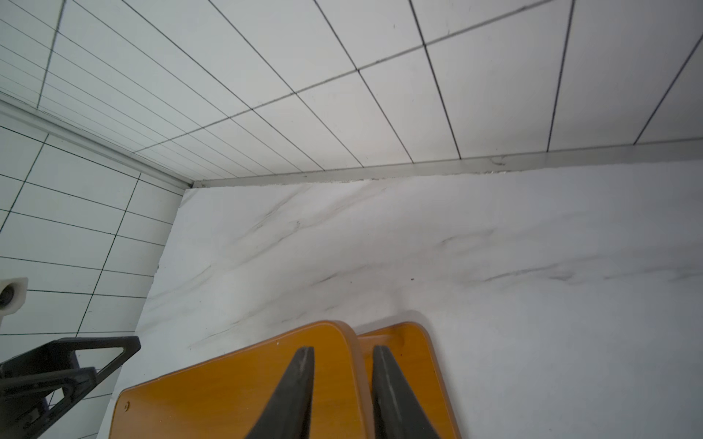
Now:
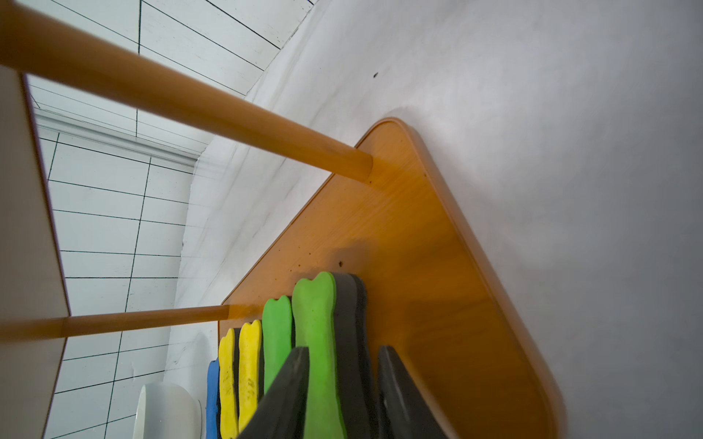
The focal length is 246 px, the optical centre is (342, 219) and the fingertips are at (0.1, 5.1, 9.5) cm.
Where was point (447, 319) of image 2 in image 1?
out of view
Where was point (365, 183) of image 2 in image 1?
[397, 354]
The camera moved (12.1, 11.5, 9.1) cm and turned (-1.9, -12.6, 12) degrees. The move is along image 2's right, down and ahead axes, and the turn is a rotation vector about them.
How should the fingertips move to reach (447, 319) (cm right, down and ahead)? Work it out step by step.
Match in image 1: out of view, so can't triangulate
Depth by eye ~ 9.3 cm
Right of the camera ~ 4.0 cm
Down from the camera ~ 3.5 cm
From the fingertips = (right, down, depth) - fingertips = (4.0, 3.5, 9.3) - (0.1, 5.1, 9.5) = (3.9, -1.6, -0.2) cm
If I closed now, would that point be between the fingertips? maybe
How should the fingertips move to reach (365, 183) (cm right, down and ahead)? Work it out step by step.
Match in image 1: (397, 354)
Lens distortion: small, but non-square pixels can throw off triangulation
Depth by eye ~ 13.8 cm
Right of the camera = (x - centre x) * depth / focal length = (365 - 342) * 13.8 / 246 = 1.3 cm
Down from the camera = (y - centre y) * depth / focal length = (183 - 219) * 13.8 / 246 = -2.0 cm
From the fingertips = (right, down, depth) - fingertips = (1.3, -2.0, 13.8) - (0.1, 5.1, 9.5) = (1.2, -7.1, 4.3) cm
If I closed now, would that point be between the fingertips? no
